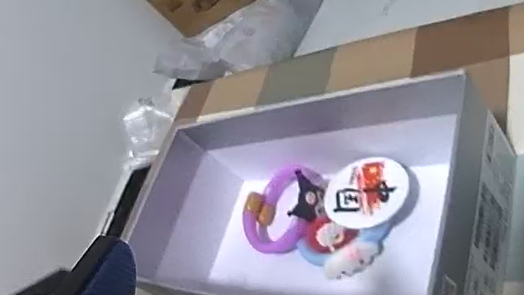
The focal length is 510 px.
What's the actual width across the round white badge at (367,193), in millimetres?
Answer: 43 millimetres
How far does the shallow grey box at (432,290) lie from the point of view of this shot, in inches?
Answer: 5.7 inches
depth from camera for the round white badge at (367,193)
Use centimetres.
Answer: 23.9 centimetres
